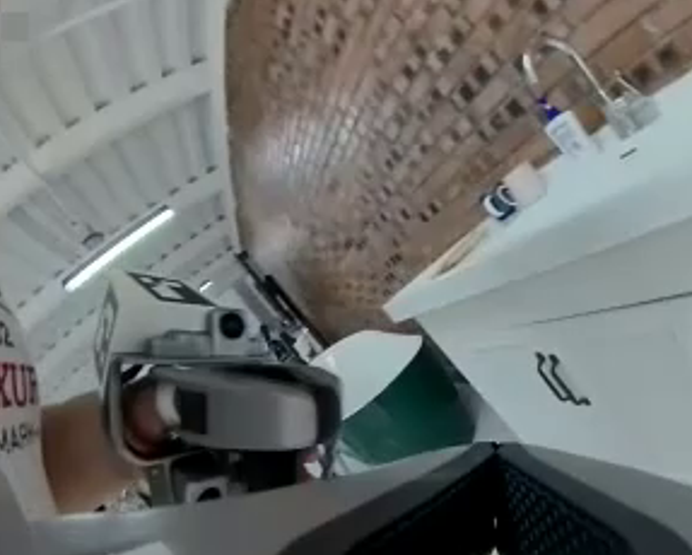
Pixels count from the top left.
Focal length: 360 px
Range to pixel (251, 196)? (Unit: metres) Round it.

Around 3.55 metres.

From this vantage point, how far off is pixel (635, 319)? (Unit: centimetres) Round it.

Around 34 centimetres.

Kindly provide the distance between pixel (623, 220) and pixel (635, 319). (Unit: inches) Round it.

Around 6 inches.

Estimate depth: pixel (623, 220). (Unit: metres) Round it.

Around 0.26 metres.

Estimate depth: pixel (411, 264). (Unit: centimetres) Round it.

Around 191 centimetres.

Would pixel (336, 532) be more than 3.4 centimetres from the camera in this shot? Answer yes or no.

Yes.

